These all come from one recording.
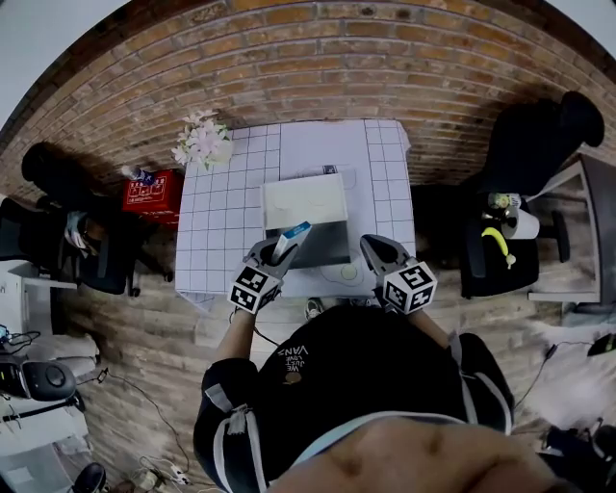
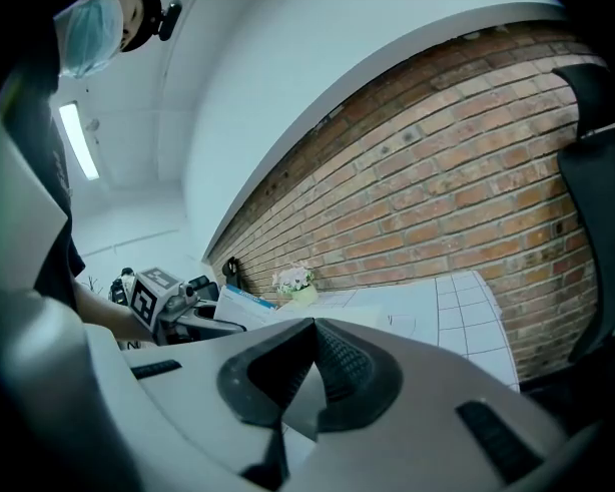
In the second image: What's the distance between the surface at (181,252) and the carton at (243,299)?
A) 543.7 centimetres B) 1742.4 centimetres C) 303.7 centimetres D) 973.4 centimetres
C

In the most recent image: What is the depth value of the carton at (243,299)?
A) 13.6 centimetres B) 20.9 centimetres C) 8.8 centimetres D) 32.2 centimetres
B

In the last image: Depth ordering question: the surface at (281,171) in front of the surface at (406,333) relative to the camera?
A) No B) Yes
A

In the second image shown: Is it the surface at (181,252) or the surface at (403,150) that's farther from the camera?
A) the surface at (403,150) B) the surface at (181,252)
B

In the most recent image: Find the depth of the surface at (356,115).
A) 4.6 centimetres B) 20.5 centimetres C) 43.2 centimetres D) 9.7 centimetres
C

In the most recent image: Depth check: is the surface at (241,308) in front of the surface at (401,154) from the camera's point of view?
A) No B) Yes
B

